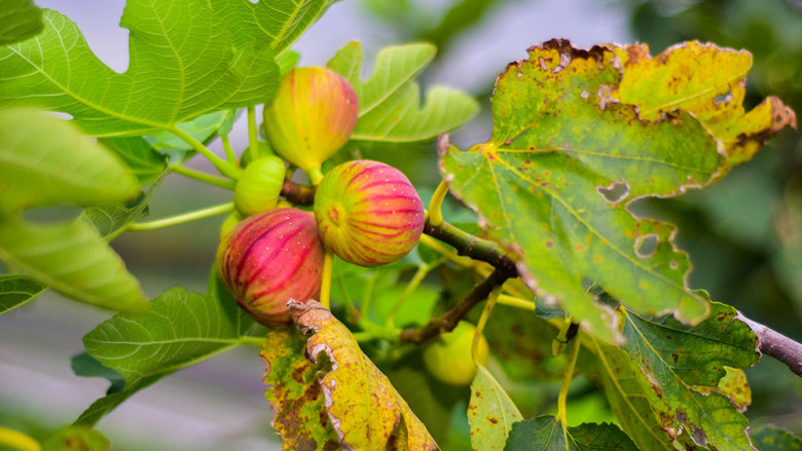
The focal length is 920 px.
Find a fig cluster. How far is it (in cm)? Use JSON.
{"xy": [335, 216], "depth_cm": 34.4}
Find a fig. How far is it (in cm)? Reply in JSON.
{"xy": [271, 263], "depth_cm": 34.6}
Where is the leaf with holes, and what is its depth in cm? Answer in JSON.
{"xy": [583, 184], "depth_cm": 32.9}
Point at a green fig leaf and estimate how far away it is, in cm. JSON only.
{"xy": [163, 340], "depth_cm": 39.7}
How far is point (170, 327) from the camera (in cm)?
39.6
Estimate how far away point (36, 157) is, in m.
0.250
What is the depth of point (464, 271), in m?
0.482
